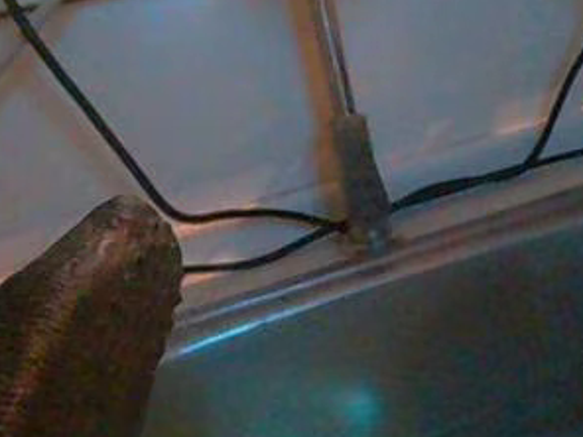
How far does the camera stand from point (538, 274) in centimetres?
50.0

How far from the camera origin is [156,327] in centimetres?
9.4

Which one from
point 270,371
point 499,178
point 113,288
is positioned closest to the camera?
point 113,288

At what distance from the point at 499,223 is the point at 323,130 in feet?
0.437

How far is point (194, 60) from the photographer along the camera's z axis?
509mm

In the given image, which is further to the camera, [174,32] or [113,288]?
[174,32]

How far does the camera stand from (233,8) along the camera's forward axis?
50.6 cm

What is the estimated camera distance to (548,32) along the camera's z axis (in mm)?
573

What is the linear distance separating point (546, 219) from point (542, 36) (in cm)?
15.2

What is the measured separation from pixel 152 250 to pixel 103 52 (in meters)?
0.425

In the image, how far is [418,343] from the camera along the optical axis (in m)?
0.495

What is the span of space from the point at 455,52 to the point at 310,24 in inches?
4.49

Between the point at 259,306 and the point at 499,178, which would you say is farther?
the point at 499,178

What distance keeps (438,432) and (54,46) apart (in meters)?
0.335

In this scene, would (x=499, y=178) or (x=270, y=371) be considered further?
(x=499, y=178)

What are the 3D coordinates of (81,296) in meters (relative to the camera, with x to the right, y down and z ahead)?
(-0.020, 0.008, 0.079)

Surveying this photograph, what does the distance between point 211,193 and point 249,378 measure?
130 millimetres

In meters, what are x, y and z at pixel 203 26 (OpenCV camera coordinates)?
(-0.055, -0.120, 0.505)

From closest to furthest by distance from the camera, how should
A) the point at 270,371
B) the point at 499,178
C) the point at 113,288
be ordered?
the point at 113,288 → the point at 270,371 → the point at 499,178

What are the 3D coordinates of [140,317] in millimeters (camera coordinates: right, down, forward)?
(-16, 11, 89)

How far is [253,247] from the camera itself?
1.788ft

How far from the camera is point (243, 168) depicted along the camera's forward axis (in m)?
0.538

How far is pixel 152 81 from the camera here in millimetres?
506
